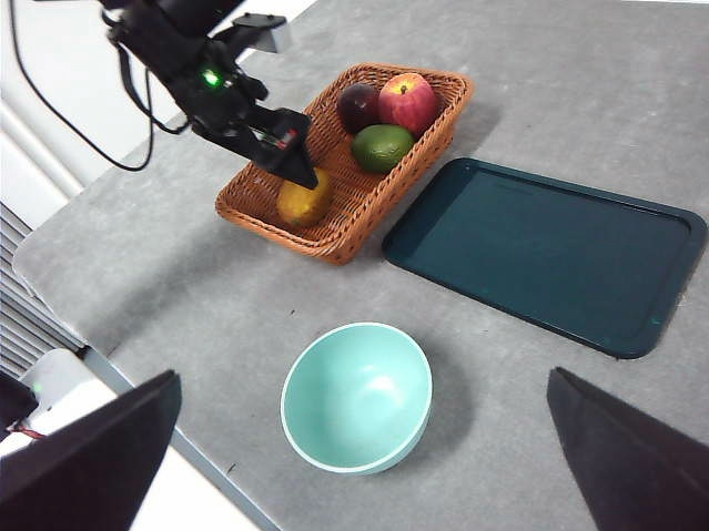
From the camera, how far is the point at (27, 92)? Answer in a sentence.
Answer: The camera sees the point at (27, 92) at a depth of 1251 mm.
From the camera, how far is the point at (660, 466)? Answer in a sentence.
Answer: The camera sees the point at (660, 466) at a depth of 81 mm.
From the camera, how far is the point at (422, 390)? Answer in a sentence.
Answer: The camera sees the point at (422, 390) at a depth of 392 mm.
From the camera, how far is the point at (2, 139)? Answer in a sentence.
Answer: The camera sees the point at (2, 139) at a depth of 1256 mm.
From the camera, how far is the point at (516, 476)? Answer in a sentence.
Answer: The camera sees the point at (516, 476) at a depth of 361 mm.
